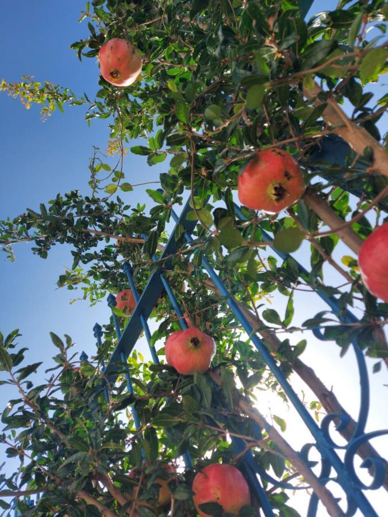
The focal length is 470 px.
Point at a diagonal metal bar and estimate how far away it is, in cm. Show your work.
Pixel: (145, 303)
Edges: (109, 380), (188, 201)
Apparent span = √((188 − 109)² + (380 − 201)²) = 196 px
True span ≈ 46.4 cm
Depth = focal length × true span / apparent span = 470 × 46.4 / 196 = 111.3 cm
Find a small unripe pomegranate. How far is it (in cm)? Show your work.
Pixel: (271, 181)
Edges: (241, 203), (296, 163)
Apparent span = √((296 − 241)² + (203 − 163)²) = 68 px
True span ≈ 8.6 cm
Depth = focal length × true span / apparent span = 470 × 8.6 / 68 = 59.4 cm
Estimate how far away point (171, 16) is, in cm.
104.7
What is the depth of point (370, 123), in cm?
60.8
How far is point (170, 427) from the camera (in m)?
0.71
